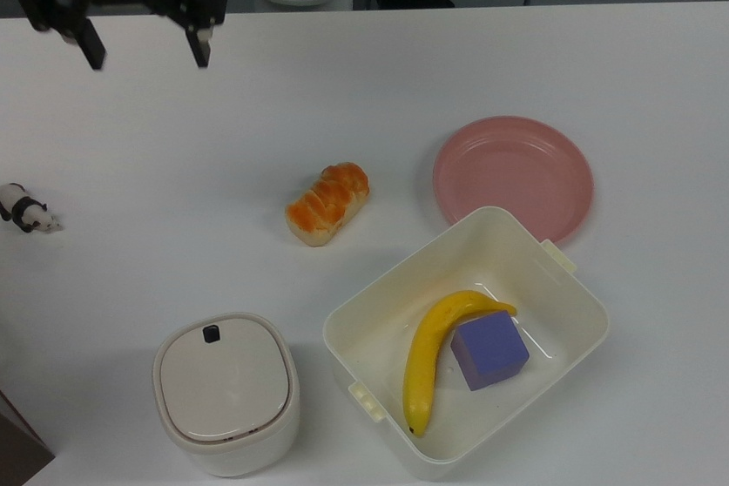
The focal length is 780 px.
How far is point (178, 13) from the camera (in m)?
0.559
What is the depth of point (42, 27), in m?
0.576
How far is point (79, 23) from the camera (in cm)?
57.1
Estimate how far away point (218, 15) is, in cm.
55.8
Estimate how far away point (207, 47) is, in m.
0.595
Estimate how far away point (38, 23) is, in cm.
57.3
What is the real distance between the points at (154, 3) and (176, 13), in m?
0.019
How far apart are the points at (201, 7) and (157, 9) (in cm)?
3.1
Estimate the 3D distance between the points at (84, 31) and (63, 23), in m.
0.019
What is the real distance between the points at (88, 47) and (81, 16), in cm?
3.9
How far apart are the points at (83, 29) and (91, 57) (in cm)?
2.4
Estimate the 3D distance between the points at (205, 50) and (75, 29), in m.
0.095
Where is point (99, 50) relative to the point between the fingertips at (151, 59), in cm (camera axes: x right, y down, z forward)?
-3.9, -0.6, -0.5
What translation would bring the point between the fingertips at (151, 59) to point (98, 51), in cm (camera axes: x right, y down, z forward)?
-4.0, -0.5, -0.5
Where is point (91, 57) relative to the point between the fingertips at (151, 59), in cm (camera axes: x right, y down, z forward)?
-4.3, 0.3, -1.4
